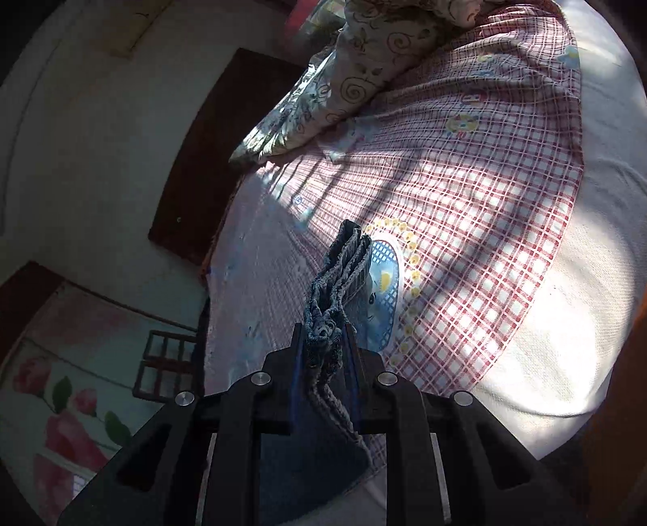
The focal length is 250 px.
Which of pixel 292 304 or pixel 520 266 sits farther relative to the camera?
pixel 292 304

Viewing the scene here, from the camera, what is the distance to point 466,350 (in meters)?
0.144

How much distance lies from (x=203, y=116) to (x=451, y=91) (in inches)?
76.70

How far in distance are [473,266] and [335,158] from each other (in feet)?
1.157

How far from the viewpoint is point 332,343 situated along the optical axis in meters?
0.115

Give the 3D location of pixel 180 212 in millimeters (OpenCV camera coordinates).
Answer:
(-1155, -474, 1741)

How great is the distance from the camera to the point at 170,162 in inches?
62.90

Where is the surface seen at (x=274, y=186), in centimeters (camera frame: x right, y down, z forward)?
(-17.8, -30.4, 85.2)

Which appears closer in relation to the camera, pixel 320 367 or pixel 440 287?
pixel 320 367

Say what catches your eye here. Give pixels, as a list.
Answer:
- bunched leg hems [344,267]

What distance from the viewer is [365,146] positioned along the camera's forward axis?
1.160ft

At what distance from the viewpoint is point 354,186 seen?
1.143 ft

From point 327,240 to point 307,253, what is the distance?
0.060m

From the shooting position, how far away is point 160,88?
50.61 inches

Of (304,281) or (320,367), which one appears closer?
(320,367)

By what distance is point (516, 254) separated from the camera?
0.130 meters

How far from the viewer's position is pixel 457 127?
19.1 centimetres

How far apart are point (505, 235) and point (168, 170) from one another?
7.133 ft
